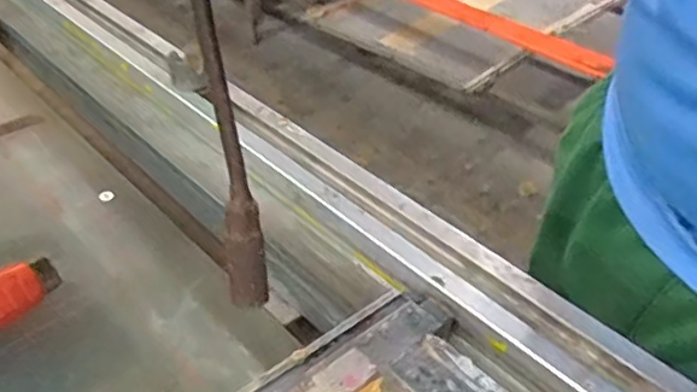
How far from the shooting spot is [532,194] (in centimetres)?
169.0

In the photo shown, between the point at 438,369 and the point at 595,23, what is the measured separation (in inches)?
69.45

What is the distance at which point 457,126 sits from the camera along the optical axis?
192.7cm

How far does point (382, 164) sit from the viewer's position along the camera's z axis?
1.874 meters

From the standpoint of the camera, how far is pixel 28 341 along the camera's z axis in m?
0.416

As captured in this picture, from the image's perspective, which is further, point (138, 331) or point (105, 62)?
point (105, 62)

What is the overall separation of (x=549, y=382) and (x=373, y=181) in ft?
0.614

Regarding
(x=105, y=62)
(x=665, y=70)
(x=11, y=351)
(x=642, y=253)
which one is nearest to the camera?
(x=665, y=70)

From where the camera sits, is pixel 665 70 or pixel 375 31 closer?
pixel 665 70

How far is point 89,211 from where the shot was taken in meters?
0.518

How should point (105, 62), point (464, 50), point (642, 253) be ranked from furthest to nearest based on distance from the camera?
point (464, 50) > point (105, 62) > point (642, 253)

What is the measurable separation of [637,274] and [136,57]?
0.473 metres

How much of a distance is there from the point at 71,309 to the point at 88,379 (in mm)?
51

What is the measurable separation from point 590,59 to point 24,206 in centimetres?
98.8

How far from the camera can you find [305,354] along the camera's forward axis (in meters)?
0.395

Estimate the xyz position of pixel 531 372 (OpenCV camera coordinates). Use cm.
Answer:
(10.1, 10.0, 40.4)

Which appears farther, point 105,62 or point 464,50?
point 464,50

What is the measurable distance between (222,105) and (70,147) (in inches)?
14.12

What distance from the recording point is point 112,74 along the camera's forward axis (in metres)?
0.653

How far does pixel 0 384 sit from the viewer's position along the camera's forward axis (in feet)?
1.305

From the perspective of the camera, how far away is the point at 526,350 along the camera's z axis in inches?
15.92

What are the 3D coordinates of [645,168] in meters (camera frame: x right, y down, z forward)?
(0.165, -0.015, 0.415)

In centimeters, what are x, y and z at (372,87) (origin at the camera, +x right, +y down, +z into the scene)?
(6.1, -31.3, 204.6)
